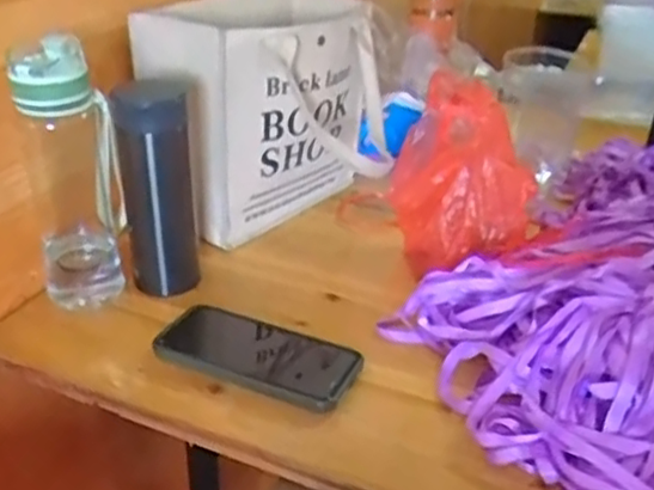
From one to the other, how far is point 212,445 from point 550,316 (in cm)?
28.3

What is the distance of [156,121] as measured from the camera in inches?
25.15

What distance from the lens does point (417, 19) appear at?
1.18m

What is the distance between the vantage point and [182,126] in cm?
65.5

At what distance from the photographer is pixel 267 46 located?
0.72m

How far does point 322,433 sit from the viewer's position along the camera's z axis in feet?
1.83

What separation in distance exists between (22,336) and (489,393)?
41.2 centimetres

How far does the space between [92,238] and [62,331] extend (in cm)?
9.7

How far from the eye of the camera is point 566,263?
25.11 inches

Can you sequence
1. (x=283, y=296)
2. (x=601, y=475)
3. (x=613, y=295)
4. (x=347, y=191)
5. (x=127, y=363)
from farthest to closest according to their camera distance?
(x=347, y=191)
(x=283, y=296)
(x=127, y=363)
(x=613, y=295)
(x=601, y=475)

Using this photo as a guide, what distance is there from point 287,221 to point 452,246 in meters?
0.21

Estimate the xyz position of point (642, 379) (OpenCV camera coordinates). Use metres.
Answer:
(0.213, 0.091, 0.505)

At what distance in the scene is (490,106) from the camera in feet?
2.29

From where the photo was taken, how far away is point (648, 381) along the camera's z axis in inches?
19.74

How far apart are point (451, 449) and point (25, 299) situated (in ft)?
1.40

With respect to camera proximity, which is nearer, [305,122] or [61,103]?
[61,103]

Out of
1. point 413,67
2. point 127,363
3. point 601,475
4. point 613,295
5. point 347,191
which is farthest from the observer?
point 413,67

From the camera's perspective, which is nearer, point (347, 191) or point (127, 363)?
point (127, 363)

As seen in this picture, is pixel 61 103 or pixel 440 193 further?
pixel 440 193

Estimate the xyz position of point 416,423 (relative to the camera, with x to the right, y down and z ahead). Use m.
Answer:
(0.068, 0.135, 0.566)

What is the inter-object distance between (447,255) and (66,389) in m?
0.37

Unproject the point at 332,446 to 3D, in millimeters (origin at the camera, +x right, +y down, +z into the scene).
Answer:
(4, 147, 546)

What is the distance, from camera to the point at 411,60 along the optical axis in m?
1.14
